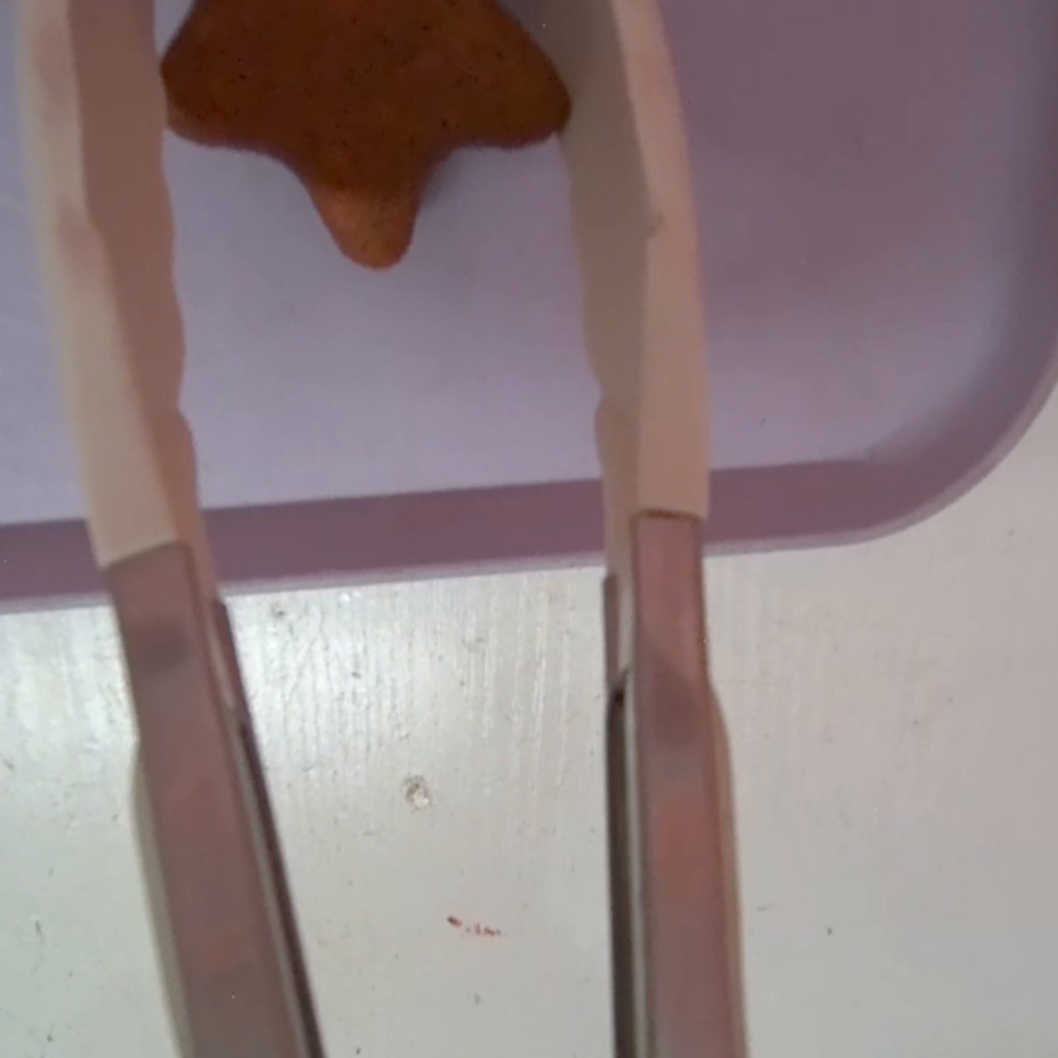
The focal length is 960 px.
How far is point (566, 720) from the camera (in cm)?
19.3
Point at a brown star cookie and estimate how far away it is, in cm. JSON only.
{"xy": [347, 55], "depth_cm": 12.0}
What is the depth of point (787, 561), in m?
0.18
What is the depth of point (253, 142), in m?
0.12
